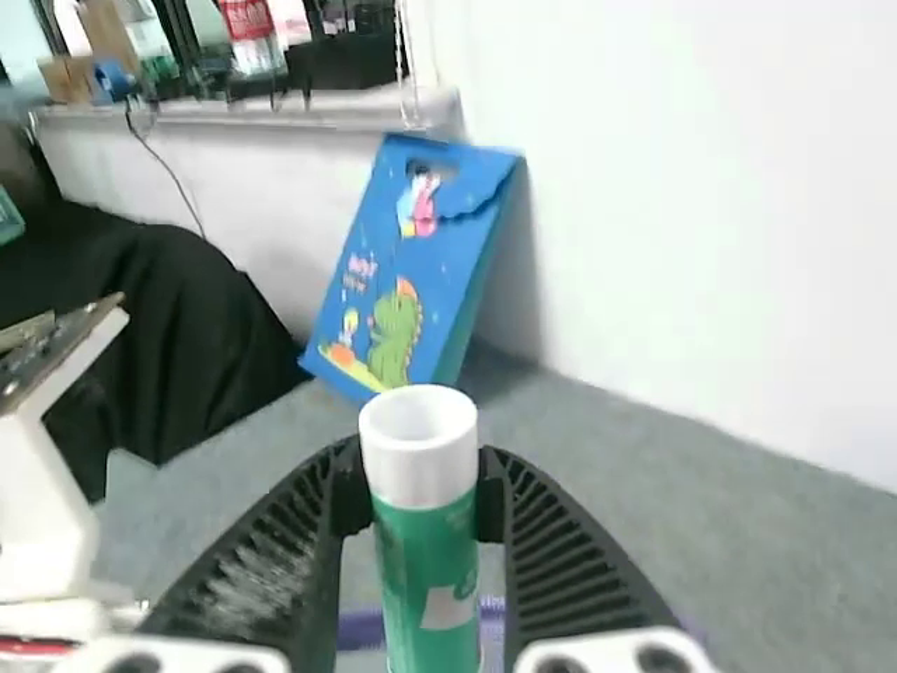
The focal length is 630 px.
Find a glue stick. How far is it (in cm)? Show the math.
Position in the image: (418, 554)
Edge pixels: (375, 529), (476, 528)
Apparent span = √((476 - 375)² + (529 - 528)²) = 101 px
Physical span ≈ 1.9 cm
Depth = focal length × physical span / apparent span = 630 × 1.9 / 101 = 11.9 cm
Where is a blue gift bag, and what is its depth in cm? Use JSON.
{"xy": [414, 268], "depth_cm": 60.4}
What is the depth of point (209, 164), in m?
1.046
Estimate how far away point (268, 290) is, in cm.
109.2
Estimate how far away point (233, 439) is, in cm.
62.7
